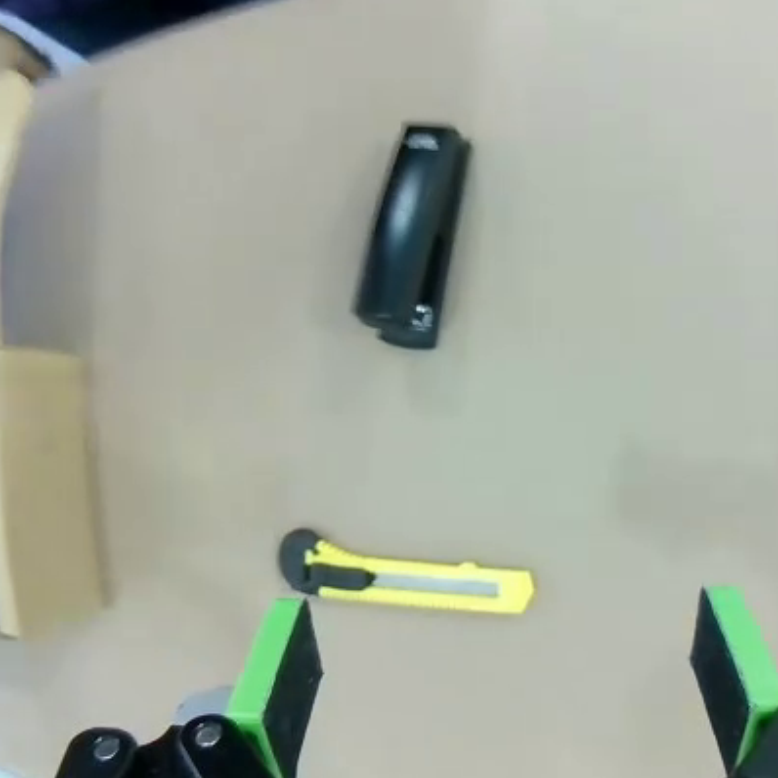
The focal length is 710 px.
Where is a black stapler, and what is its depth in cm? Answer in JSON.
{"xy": [413, 229], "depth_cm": 33.8}
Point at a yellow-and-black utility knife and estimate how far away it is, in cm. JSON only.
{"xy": [319, 567], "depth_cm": 38.3}
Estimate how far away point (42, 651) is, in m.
0.45
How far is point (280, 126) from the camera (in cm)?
40.6
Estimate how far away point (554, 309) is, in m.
0.37
